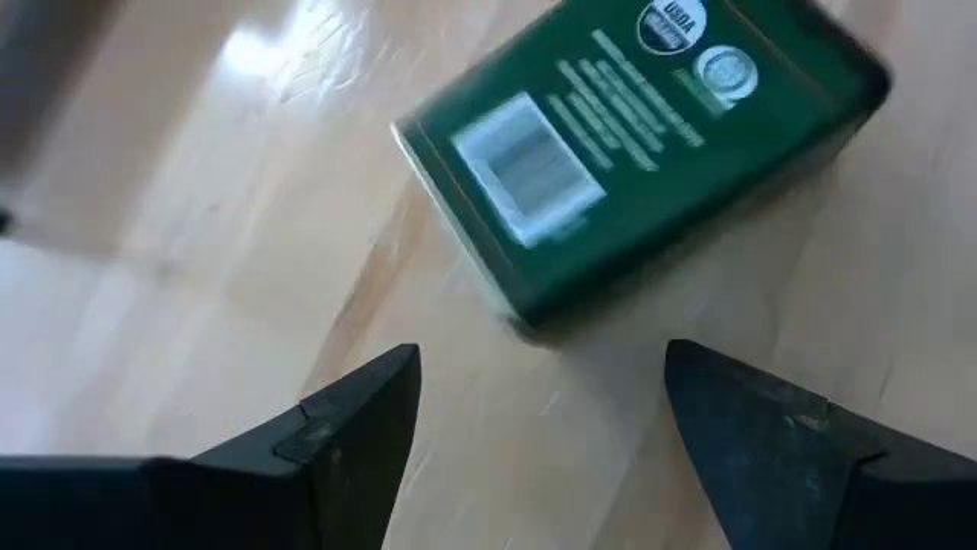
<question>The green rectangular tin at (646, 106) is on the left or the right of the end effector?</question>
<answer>right</answer>
